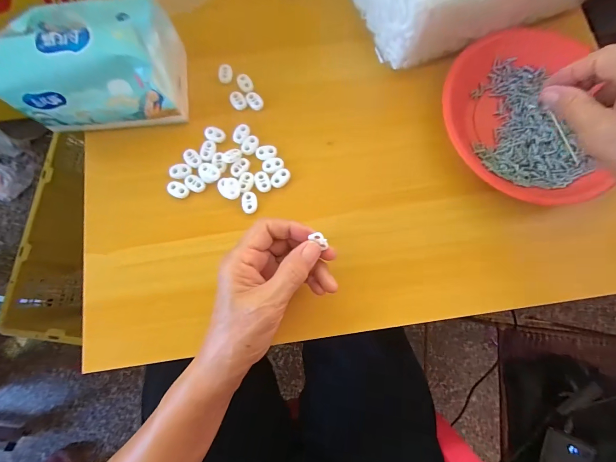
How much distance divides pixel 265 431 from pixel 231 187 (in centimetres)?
33.1

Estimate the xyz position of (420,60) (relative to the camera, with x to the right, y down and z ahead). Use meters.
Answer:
(0.123, -0.187, 0.316)

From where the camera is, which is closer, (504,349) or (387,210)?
(387,210)

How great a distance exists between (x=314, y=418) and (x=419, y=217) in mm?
304

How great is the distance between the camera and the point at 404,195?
303mm

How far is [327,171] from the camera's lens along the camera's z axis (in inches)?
12.17

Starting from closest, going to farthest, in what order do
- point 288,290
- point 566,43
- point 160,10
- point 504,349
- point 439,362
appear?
1. point 288,290
2. point 160,10
3. point 566,43
4. point 504,349
5. point 439,362

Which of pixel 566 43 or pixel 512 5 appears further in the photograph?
pixel 566 43

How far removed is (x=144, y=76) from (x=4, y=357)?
3.019ft

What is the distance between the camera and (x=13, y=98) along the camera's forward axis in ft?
0.82

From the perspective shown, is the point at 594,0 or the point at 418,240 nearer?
the point at 418,240

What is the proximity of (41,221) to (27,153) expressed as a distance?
37.5 centimetres

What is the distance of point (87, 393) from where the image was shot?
2.408 feet

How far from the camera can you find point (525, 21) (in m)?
0.33

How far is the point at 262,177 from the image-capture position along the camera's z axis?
0.989 feet

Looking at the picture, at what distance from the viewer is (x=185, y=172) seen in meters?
0.30

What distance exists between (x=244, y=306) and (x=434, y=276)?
19.5 centimetres

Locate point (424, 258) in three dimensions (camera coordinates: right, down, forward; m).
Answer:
(0.120, 0.028, 0.299)

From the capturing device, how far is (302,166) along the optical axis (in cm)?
30.8

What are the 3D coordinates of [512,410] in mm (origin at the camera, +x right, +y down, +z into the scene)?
(313, 274, 441)

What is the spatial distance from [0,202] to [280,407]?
3.058 feet

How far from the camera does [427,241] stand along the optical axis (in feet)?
0.98

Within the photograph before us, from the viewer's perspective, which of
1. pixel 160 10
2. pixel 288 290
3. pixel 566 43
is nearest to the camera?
pixel 288 290
